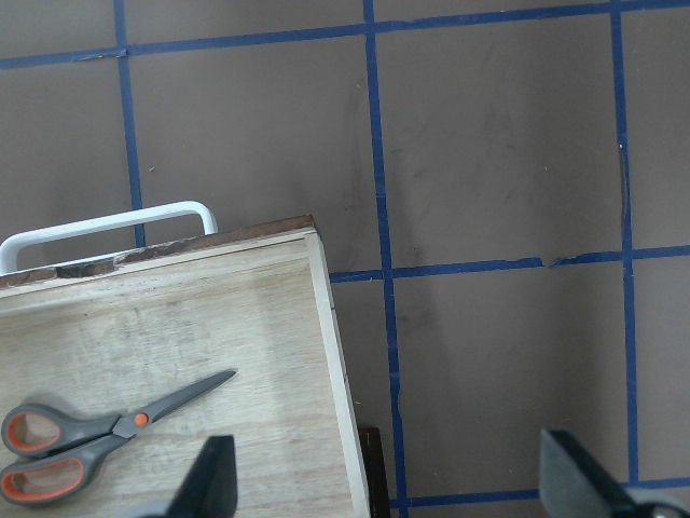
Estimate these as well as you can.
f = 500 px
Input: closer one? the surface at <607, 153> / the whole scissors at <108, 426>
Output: The whole scissors at <108, 426> is the nearer one.
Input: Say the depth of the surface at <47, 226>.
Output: 50 centimeters from the camera.
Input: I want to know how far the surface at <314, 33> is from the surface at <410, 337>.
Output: About 31 centimeters, straight-line.
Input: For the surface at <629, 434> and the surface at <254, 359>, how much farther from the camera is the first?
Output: Roughly 11 centimeters.
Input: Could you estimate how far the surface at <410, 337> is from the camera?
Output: Around 50 centimeters.
